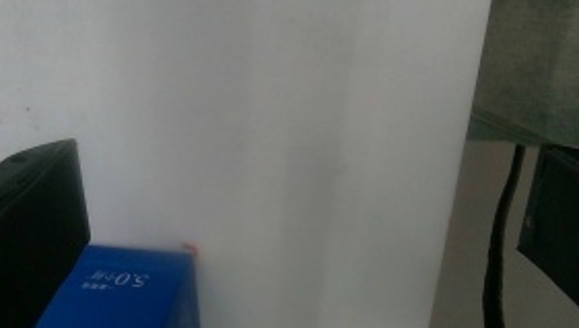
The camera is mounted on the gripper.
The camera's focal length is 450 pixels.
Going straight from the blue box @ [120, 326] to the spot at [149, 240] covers 62 millimetres.
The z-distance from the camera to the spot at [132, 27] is 215 millimetres.
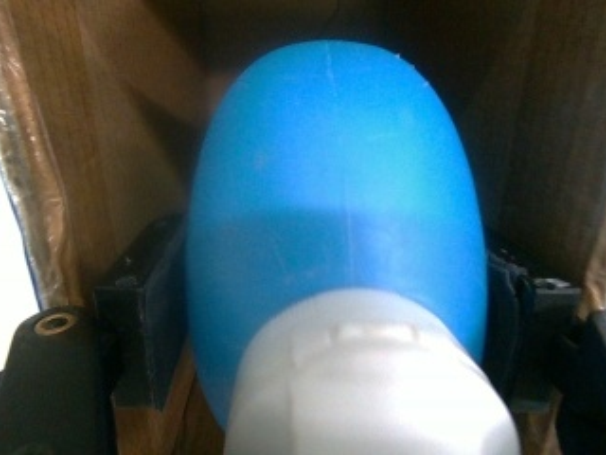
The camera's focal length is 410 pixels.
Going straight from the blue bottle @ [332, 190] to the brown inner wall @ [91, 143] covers 53 millimetres.
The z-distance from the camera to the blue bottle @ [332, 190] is 66 millimetres.
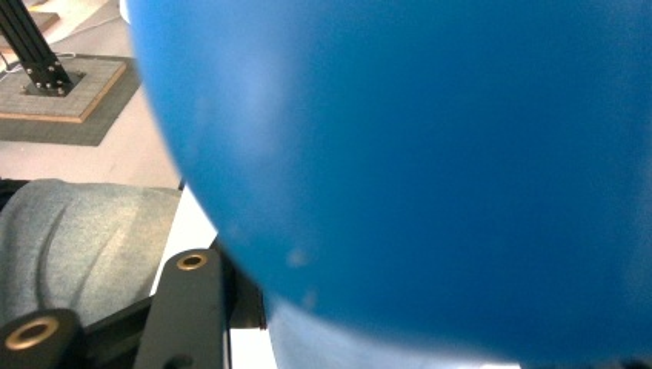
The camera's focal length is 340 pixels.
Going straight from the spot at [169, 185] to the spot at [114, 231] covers 860 millimetres.
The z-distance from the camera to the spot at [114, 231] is 332 millimetres.
